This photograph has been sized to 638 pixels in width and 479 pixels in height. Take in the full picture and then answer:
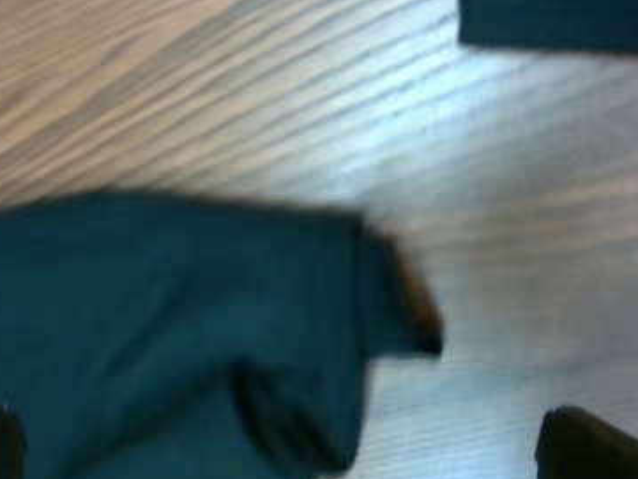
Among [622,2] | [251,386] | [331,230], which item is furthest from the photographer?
[251,386]

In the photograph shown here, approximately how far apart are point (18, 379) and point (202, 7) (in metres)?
0.234

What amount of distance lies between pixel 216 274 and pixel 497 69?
0.155 m

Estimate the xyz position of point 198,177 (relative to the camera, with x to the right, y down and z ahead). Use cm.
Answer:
(-5.8, -3.0, 27.4)

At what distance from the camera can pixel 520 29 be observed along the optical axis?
0.223 meters

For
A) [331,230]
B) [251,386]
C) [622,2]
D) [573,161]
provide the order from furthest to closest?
[251,386] → [331,230] → [573,161] → [622,2]

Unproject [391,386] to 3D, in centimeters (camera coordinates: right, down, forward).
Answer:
(3.3, 6.8, 26.9)

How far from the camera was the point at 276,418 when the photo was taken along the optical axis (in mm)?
276

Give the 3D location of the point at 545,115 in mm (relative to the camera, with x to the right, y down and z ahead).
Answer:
(89, -49, 231)

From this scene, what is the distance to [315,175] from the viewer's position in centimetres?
25.9

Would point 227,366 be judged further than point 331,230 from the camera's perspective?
Yes

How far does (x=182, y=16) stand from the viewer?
0.261 meters

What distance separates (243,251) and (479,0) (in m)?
0.147

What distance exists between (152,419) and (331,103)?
18.8 cm

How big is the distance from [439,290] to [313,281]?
0.182ft

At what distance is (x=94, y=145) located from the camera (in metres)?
0.286

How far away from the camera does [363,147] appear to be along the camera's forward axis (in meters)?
0.252

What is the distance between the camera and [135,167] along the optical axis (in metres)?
0.282

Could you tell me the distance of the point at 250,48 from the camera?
25.6 cm

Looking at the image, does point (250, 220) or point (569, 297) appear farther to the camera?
point (250, 220)

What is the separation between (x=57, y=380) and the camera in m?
0.317

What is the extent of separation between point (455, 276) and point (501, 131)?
0.064m

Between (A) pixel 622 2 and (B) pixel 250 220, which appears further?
(B) pixel 250 220
